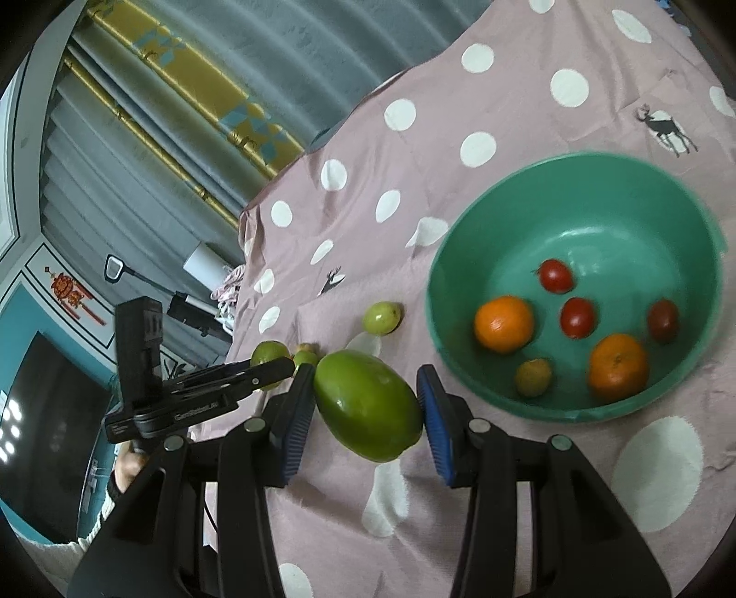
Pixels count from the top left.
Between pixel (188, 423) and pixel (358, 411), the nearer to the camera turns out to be pixel (358, 411).
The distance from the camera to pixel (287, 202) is sixty-six centimetres.
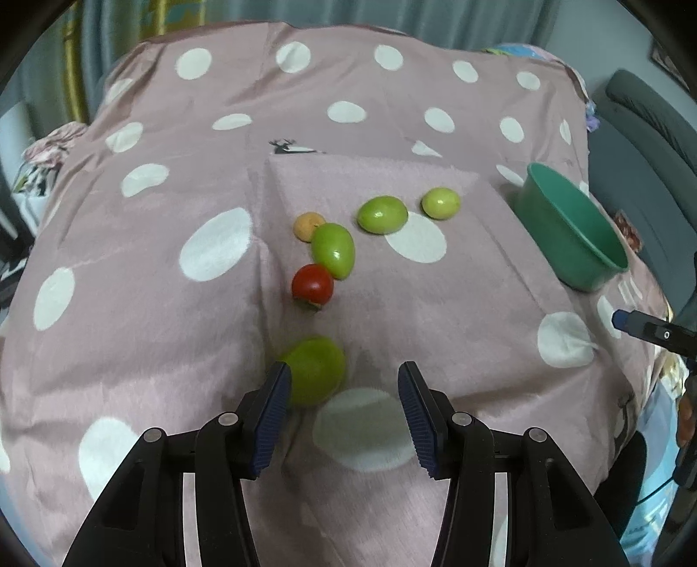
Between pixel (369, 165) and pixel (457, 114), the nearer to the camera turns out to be pixel (369, 165).
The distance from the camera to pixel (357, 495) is eleven centimetres.
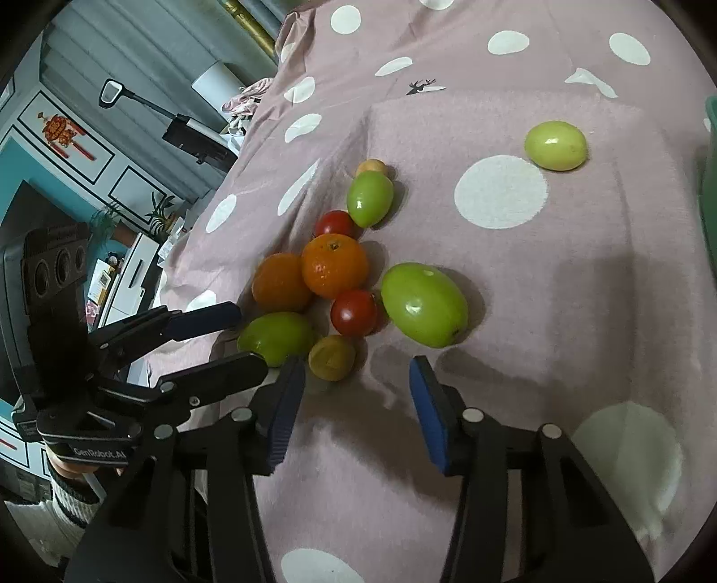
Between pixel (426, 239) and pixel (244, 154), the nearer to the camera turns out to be pixel (426, 239).
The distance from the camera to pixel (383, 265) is nineteen centimetres.
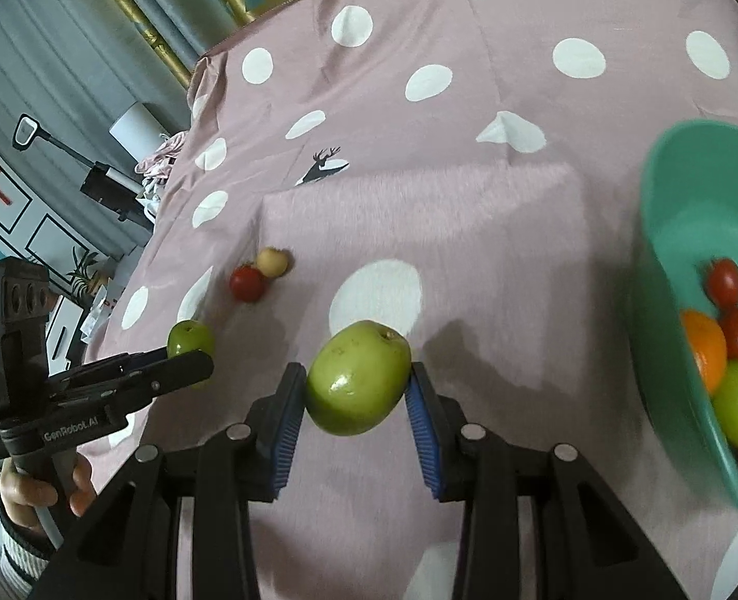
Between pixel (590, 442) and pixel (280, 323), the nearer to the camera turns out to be pixel (590, 442).
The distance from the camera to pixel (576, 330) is twelve centimetres.
